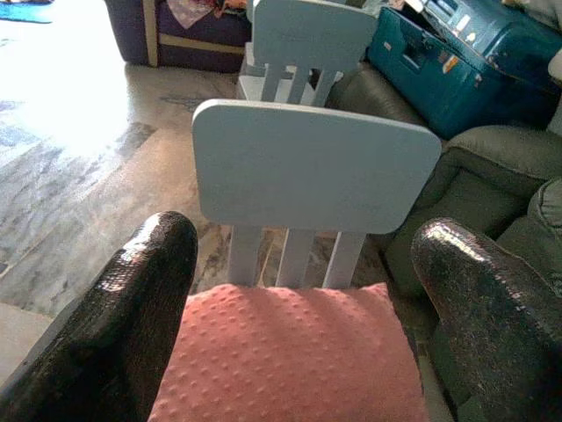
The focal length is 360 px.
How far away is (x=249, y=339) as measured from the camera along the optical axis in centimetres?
48.3

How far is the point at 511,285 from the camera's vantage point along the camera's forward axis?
68 mm

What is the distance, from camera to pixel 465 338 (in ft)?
0.264

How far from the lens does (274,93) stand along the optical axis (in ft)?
3.542

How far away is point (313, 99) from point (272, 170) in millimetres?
698

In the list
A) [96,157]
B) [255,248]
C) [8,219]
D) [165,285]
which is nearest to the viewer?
[165,285]

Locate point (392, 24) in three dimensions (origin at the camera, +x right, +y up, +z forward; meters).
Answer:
(0.320, 0.575, 1.077)

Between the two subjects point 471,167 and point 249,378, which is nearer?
point 249,378

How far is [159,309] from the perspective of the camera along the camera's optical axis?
7.2 centimetres

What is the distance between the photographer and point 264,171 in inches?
20.20

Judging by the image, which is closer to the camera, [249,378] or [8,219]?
[249,378]

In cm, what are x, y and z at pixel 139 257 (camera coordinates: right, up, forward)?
(-3.1, -0.9, 7.4)

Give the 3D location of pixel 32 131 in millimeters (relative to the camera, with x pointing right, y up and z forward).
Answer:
(-878, 284, 1220)

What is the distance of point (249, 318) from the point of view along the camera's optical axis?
0.507m

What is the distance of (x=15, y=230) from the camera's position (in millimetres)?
940

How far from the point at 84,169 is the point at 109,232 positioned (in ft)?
0.955

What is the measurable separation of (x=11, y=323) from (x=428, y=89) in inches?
44.71

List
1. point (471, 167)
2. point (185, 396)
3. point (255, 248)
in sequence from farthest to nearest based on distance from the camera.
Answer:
point (471, 167) > point (255, 248) > point (185, 396)

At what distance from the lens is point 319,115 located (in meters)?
0.488

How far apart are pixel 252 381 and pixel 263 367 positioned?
0.023 metres

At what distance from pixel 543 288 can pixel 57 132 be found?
148.6cm

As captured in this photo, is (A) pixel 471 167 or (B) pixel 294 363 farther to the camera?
(A) pixel 471 167

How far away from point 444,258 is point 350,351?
1.502 feet
